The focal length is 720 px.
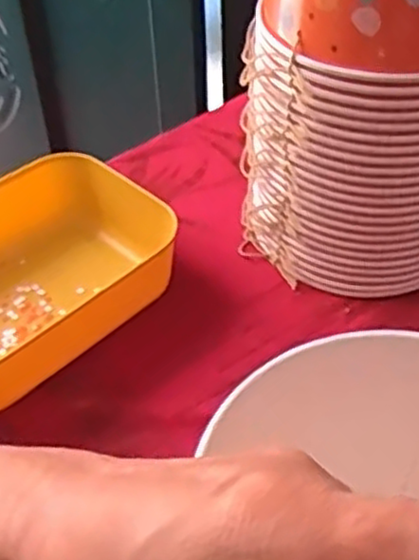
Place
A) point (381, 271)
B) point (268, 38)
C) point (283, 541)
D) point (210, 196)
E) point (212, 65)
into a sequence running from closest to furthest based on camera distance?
point (283, 541) → point (268, 38) → point (381, 271) → point (210, 196) → point (212, 65)

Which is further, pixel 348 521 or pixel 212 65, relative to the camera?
pixel 212 65

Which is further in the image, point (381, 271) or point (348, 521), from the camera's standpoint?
point (381, 271)

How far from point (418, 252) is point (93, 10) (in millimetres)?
472

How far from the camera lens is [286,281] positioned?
1.751 ft

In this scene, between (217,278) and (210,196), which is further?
(210,196)

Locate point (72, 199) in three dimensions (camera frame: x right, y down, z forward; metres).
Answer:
(-0.104, -0.062, 0.553)

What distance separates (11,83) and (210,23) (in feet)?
0.953

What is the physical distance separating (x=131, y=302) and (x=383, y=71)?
0.213m

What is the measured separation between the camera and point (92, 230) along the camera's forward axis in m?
0.564

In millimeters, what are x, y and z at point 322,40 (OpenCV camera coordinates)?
(64, -136, 402)

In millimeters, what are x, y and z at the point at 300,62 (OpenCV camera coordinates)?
(53, -127, 413)

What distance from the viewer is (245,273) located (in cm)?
54.3

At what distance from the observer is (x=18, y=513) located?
8.69 inches

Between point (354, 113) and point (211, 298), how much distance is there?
6.97 inches

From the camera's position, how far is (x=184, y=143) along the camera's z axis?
66.0 cm

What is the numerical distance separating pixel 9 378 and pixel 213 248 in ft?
0.627

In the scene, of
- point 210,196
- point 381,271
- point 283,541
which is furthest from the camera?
point 210,196

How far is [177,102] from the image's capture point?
2.446ft

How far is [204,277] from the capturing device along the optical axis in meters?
0.543

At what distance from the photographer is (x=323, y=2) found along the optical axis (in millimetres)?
388

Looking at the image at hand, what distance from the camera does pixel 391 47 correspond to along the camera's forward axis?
390 mm

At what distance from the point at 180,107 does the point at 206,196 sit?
17.5 centimetres
